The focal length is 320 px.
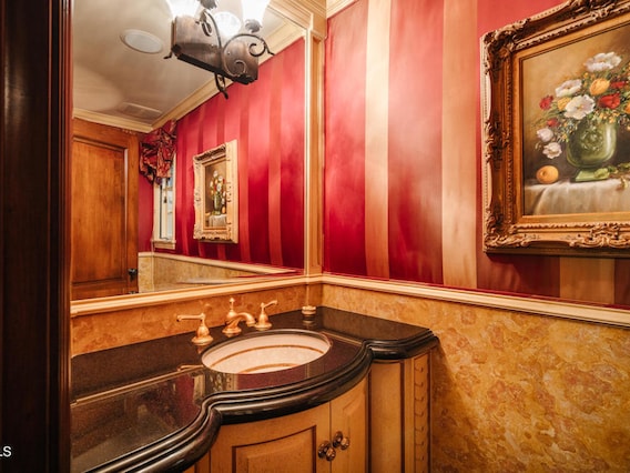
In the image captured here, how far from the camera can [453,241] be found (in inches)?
48.0

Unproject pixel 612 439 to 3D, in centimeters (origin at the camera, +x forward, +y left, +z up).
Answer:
(89, -84, -57)

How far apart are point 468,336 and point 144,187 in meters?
1.33

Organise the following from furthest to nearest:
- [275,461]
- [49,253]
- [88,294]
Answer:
[88,294] → [275,461] → [49,253]

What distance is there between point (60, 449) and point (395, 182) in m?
1.32

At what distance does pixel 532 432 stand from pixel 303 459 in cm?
77

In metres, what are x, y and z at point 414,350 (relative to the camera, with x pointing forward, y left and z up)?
(1.14, -0.36, -0.41)

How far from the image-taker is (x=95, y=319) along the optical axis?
1.04m

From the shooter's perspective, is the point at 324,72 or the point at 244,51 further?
the point at 324,72

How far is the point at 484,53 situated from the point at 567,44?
0.78ft

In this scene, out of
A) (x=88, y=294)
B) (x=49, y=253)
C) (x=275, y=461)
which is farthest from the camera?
(x=88, y=294)

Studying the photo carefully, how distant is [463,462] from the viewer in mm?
1188

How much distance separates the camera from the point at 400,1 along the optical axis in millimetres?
1382

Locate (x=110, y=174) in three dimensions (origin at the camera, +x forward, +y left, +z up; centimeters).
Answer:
(110, 70, 21)

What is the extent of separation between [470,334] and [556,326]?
27 cm

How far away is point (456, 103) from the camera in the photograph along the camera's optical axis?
1203 mm

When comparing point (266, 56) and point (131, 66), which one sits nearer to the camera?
point (131, 66)

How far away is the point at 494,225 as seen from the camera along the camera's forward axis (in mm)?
1094

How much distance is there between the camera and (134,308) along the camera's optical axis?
1.12 m

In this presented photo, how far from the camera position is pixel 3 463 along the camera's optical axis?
0.27 metres

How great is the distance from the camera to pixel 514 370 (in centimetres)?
107

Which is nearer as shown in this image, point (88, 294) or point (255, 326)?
point (88, 294)

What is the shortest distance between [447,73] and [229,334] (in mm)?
1306
